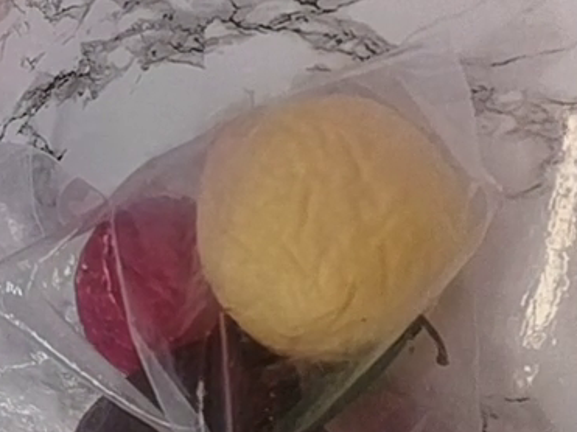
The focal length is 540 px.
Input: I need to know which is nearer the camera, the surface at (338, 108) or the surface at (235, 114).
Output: the surface at (338, 108)
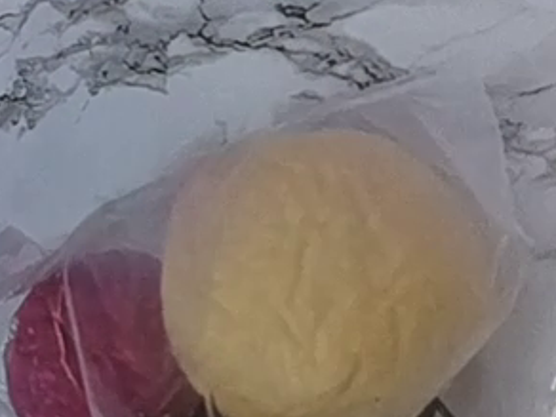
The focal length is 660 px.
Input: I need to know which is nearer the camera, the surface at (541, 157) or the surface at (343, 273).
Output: the surface at (343, 273)
